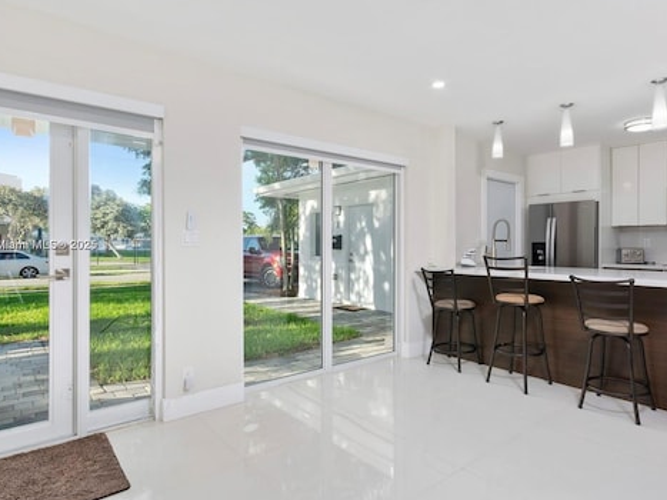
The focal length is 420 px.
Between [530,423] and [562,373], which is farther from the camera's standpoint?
[562,373]

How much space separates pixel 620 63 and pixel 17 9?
3.89 meters

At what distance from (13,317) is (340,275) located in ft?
8.28

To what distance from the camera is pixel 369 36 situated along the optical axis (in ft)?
8.70

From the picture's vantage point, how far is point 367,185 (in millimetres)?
4399

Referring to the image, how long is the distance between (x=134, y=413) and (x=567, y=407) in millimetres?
3120

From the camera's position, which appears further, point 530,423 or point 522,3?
point 530,423

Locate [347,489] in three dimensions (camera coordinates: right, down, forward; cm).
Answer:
(8, 120, 211)

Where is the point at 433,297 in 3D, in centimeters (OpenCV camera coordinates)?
(111, 52, 448)

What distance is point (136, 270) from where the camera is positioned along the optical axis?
10.1 ft

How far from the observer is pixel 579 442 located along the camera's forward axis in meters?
2.46

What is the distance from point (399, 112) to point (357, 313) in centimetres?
212

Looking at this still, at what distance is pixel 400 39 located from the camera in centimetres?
266

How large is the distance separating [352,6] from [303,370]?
3.00 m

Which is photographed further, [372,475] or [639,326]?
[639,326]

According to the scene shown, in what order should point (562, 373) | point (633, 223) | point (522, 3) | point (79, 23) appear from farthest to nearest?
1. point (633, 223)
2. point (562, 373)
3. point (79, 23)
4. point (522, 3)

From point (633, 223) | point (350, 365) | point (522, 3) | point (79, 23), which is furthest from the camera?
point (633, 223)

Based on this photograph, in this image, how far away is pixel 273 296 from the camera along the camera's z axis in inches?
150

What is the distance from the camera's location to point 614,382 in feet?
10.3

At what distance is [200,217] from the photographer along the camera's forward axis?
318 cm

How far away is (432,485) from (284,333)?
2.06 m

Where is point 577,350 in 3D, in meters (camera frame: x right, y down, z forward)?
(2.07, 0.85, 3.35)

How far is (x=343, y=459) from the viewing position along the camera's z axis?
94.6 inches
